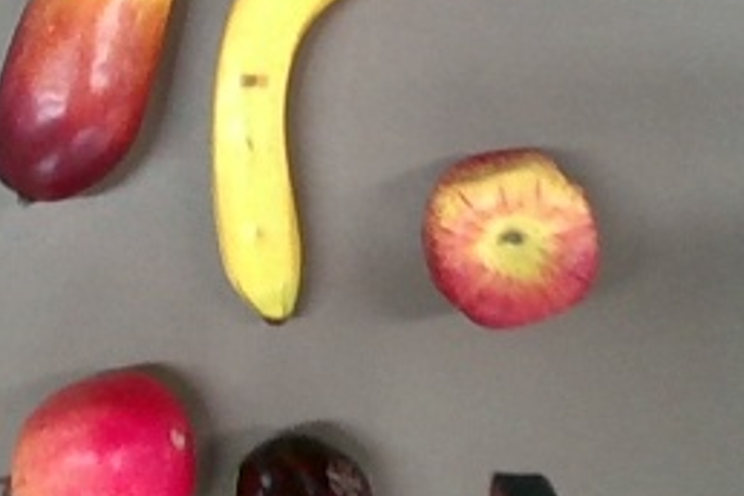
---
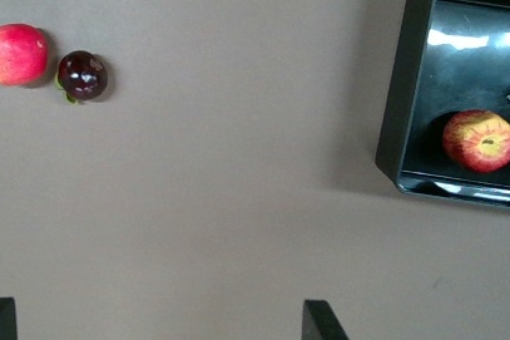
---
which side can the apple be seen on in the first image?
Right.
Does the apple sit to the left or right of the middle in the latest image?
Right.
